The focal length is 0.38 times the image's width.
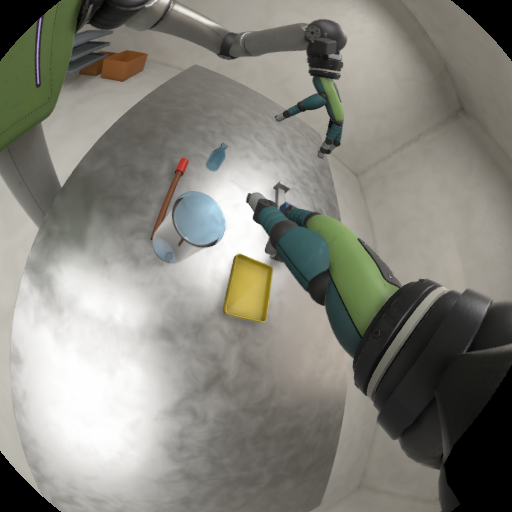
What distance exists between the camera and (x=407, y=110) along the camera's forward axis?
6.588 feet

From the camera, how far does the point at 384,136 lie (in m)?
2.69

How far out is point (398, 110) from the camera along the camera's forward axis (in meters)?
2.09

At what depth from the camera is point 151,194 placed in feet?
1.35

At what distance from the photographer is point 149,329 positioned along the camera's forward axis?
325 mm

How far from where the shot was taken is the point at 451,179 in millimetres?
1827

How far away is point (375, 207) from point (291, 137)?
10.531 feet

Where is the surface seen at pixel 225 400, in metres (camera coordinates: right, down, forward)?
(-0.069, 0.326, 0.350)

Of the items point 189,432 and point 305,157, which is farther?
point 305,157

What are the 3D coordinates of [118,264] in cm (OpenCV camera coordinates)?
(-28.2, 1.7, 32.8)

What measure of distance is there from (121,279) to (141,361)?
168mm

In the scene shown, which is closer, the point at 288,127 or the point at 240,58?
the point at 288,127

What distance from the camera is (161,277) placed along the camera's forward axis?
37.2 cm

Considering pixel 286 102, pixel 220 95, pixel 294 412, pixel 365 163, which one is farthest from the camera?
pixel 365 163

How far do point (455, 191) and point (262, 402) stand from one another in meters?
3.70

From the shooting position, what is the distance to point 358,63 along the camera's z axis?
158.5 centimetres

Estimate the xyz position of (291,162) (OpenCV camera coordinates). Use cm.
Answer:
(15.8, -41.6, 78.5)

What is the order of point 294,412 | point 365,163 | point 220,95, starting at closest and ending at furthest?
point 294,412 < point 220,95 < point 365,163

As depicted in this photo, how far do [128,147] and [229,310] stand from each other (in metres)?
0.52

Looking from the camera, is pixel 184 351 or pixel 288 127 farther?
pixel 288 127

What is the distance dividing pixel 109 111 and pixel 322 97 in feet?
7.24

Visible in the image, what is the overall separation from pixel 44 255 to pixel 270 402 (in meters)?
0.63

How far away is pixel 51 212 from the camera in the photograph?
25.4 cm
